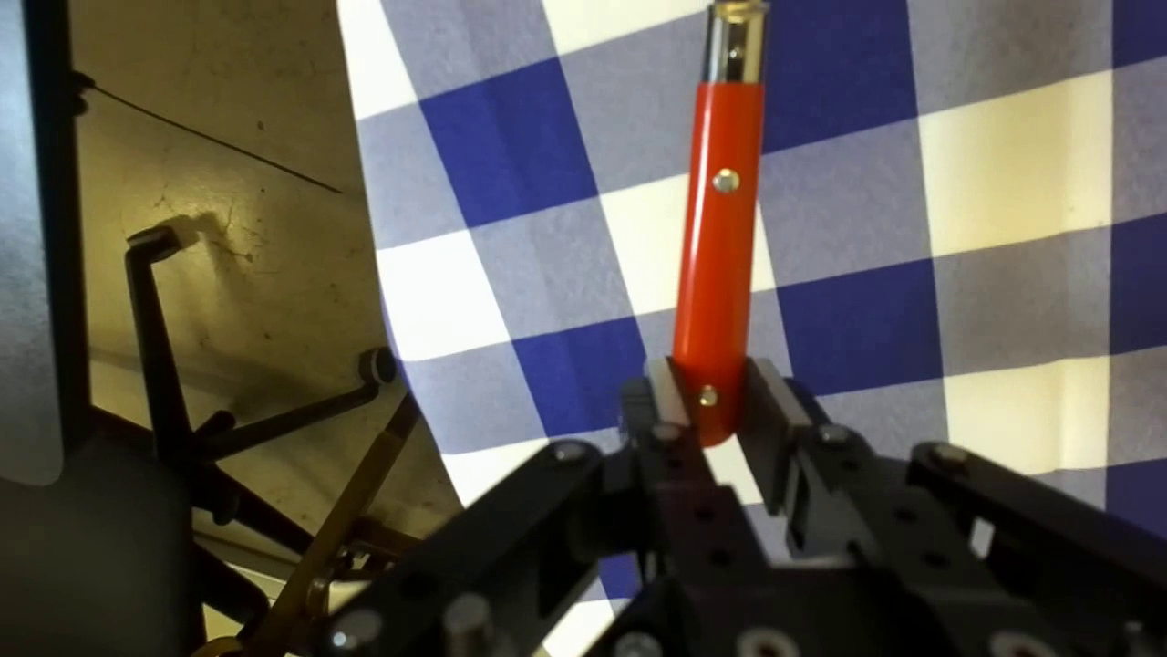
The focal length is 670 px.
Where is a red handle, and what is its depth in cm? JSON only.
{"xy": [711, 334], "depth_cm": 15.5}
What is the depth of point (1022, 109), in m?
0.176
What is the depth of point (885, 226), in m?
0.196
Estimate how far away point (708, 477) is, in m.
0.111
